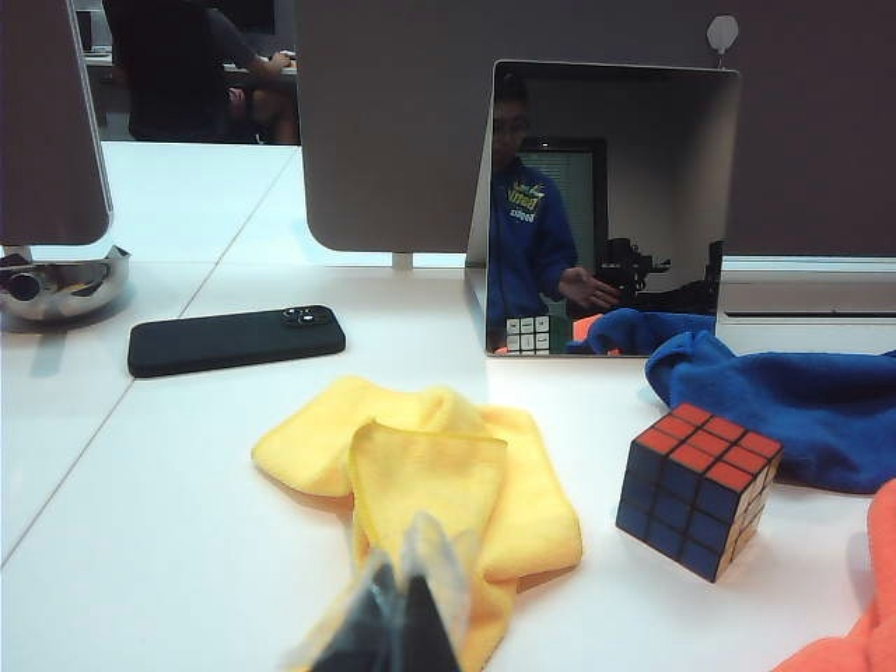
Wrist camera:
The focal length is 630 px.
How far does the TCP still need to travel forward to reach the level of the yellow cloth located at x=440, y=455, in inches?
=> 8.2 inches
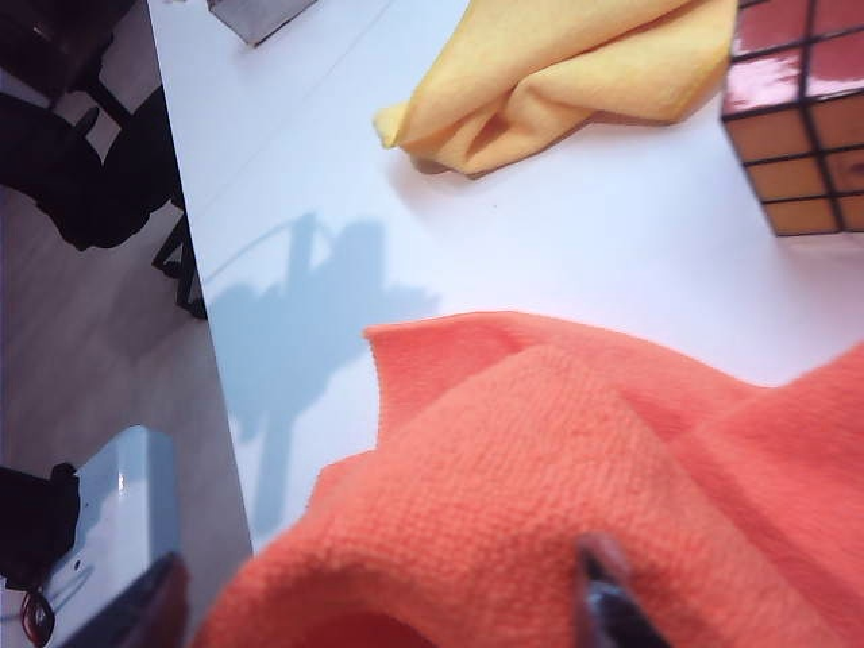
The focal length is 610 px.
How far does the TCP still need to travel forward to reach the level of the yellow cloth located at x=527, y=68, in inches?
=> 8.5 inches
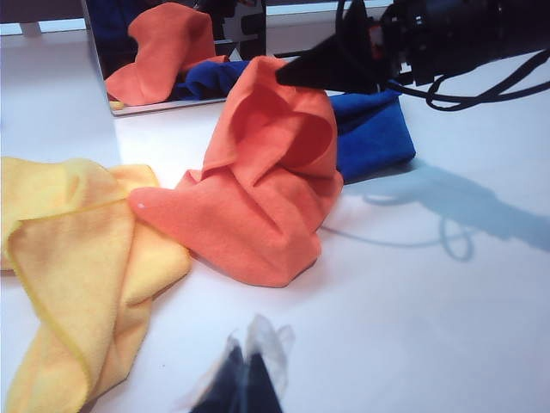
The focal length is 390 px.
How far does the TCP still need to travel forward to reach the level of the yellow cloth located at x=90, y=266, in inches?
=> 6.7 inches
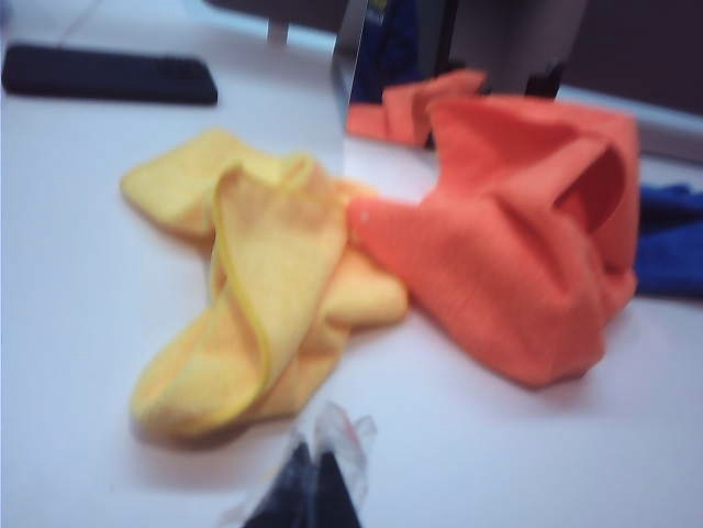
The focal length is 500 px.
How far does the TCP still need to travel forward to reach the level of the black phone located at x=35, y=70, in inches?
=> 14.1 inches
